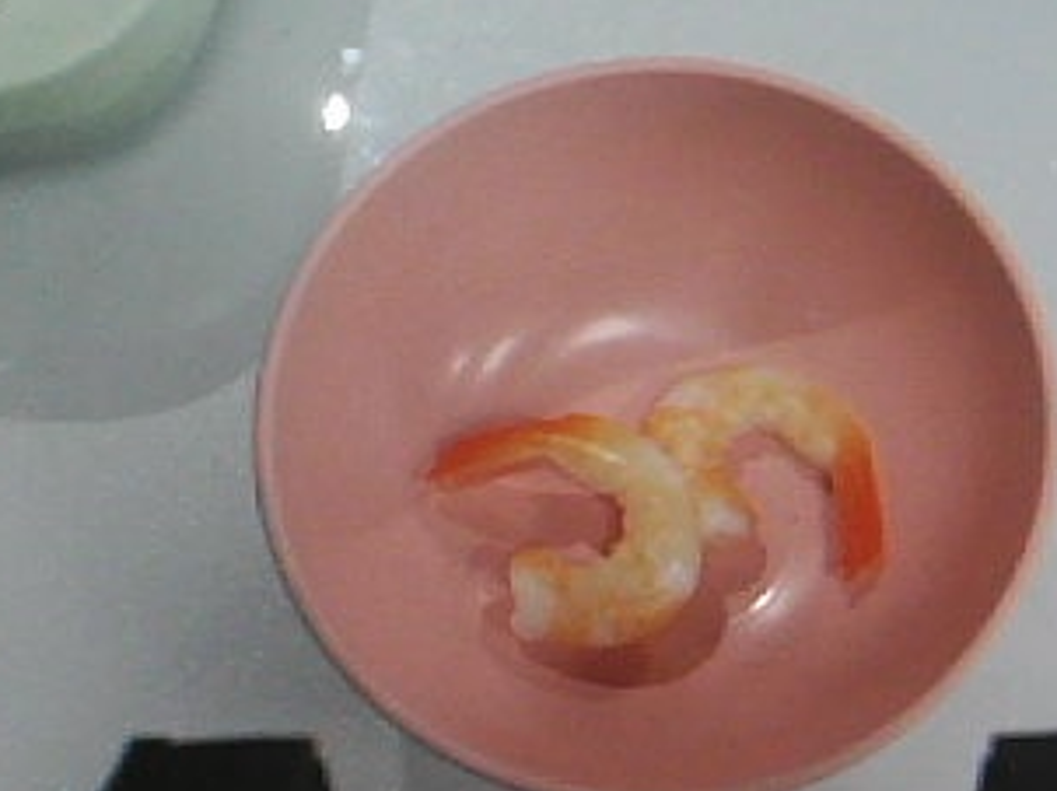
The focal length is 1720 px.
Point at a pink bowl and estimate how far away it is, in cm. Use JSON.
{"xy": [957, 299], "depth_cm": 31.6}
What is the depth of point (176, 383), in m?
0.361
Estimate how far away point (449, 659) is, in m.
0.311
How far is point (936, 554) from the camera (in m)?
0.312
